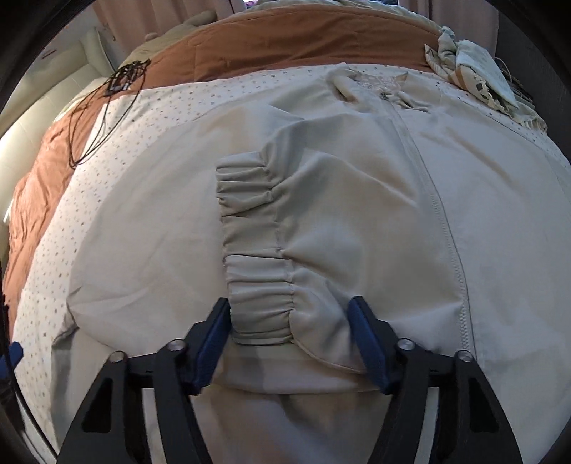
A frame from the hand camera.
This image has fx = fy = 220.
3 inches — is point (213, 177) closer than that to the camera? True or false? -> False.
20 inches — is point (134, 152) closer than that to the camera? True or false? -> True.
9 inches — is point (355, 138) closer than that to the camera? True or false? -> True.
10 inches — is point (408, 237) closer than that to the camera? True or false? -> True.
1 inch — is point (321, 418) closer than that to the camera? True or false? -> False.
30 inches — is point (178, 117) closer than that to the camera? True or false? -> True.
